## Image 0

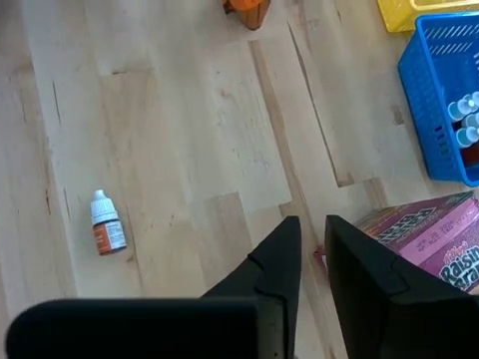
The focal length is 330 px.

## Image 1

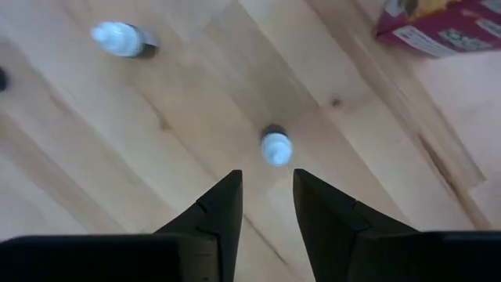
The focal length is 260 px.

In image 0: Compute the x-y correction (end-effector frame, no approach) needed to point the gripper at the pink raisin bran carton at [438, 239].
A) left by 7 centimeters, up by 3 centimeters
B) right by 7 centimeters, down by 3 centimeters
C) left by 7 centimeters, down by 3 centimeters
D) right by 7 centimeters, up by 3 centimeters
B
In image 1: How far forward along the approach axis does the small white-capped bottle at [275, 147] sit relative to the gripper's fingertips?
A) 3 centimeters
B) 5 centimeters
A
